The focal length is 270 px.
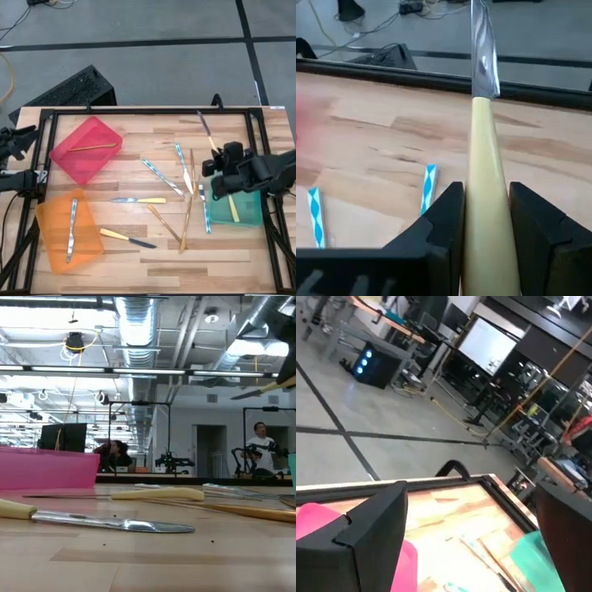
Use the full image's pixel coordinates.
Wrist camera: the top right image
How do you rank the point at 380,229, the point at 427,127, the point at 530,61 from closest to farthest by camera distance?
1. the point at 380,229
2. the point at 427,127
3. the point at 530,61

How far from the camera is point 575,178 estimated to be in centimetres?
31.6

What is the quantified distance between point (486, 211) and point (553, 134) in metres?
0.311

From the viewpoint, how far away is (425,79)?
0.469 m

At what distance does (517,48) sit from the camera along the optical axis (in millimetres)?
1872

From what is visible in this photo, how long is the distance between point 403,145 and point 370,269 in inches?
14.62

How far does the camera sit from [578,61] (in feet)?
5.452

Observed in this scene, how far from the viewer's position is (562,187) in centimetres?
31.0

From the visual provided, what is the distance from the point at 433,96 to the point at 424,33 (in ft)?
6.575

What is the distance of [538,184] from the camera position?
0.319 m

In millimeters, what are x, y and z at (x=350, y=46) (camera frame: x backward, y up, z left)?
(-2309, 872, 799)

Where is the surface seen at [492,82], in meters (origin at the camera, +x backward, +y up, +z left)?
(-0.133, 0.033, -0.025)

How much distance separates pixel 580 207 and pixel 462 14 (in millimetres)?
2431

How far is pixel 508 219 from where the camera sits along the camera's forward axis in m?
0.088

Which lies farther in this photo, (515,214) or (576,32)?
(576,32)

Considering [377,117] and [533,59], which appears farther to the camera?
[533,59]

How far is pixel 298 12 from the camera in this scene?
301.8 centimetres
